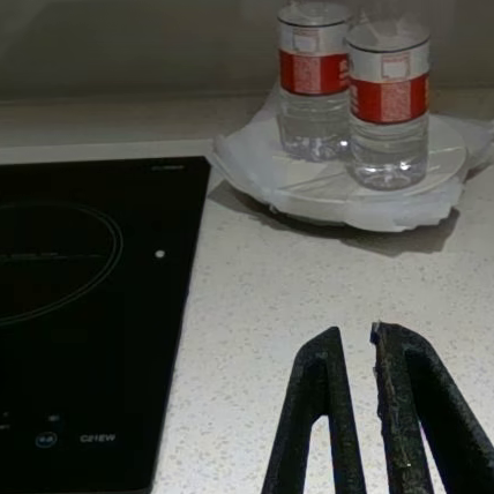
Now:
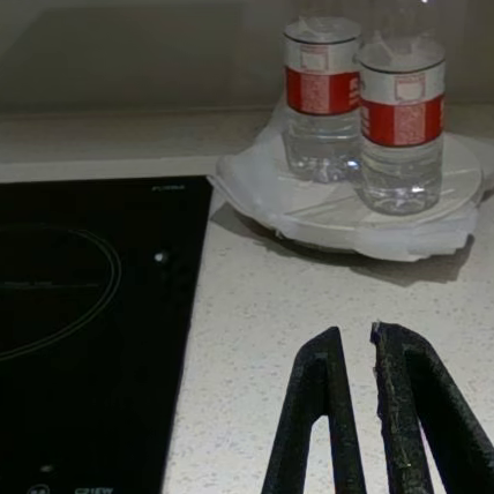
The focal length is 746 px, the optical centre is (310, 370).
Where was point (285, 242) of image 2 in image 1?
[279, 217]
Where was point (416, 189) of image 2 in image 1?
[403, 166]
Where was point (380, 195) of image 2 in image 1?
[369, 171]
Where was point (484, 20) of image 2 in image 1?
[470, 6]
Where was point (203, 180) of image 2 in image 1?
[202, 160]
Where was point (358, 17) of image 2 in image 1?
[346, 1]
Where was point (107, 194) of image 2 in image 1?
[109, 174]
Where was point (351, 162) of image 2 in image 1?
[342, 141]
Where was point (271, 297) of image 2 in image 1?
[265, 266]
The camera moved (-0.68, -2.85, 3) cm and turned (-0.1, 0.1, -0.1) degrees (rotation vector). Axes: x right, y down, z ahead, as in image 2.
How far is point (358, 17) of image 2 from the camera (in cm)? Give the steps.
Match in image 1: (346, 1)
Lens distortion: small
Corrected for the turn = (346, 1) rotated by (0.1, -0.1, 0.1) degrees = (345, -1)
Shift in y = -1 − 17 = -18 px
Pixels from centre = -1 − 370 = -371 px
Depth = (focal length × move down − pixels from centre × move ahead) / shift = (746 × (-2.85) − (-371) × 3) / (-18) = (-2126.1 − (-1113)) / (-18) = -1013.1 / (-18) = 56.3 cm
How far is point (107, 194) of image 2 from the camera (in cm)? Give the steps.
Match in image 1: (109, 174)
Lens distortion: small
Corrected for the turn = (109, 174) rotated by (0.1, -0.1, 0.1) degrees = (108, 172)
Shift in y = 172 − 194 = -22 px
Pixels from centre = 172 − 370 = -198 px
Depth = (focal length × move down − pixels from centre × move ahead) / shift = (746 × (-2.85) − (-198) × 3) / (-22) = (-2126.1 − (-594)) / (-22) = -1532.1 / (-22) = 69.6 cm
